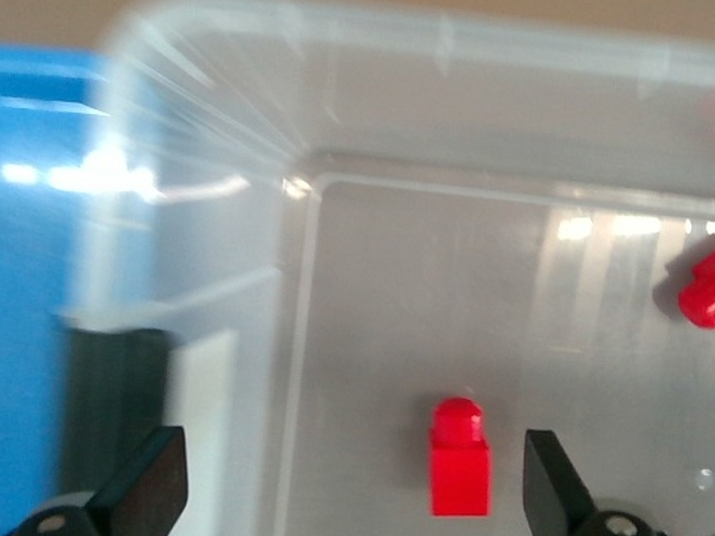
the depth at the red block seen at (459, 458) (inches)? Close to 12.0 inches.
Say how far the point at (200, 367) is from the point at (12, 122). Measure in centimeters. Around 21.5 centimeters, point to point.
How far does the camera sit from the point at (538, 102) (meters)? 0.197 meters or so.
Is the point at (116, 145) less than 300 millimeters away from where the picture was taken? yes
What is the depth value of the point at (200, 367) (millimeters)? Somewhere near 245 millimeters.
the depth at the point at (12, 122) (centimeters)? Roughly 34.7 centimeters from the viewpoint.
